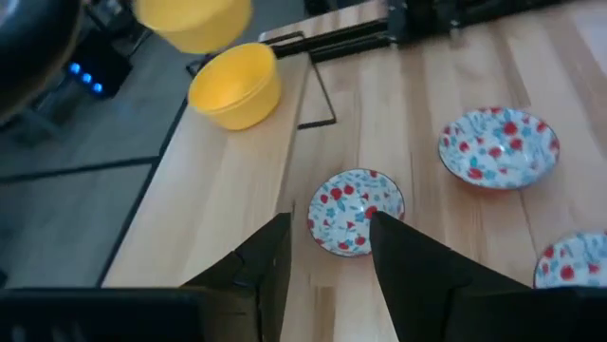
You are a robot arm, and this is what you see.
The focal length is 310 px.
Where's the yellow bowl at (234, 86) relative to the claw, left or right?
Left
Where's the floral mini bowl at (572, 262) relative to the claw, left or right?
Right
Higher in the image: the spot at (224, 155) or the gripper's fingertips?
The spot at (224, 155)
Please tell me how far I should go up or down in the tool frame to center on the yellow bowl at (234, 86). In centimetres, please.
Up by 2.4 centimeters
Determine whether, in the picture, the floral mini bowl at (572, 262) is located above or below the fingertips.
Below
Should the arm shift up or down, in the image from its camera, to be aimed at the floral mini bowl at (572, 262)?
Down
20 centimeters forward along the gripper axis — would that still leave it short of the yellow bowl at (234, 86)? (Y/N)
Y
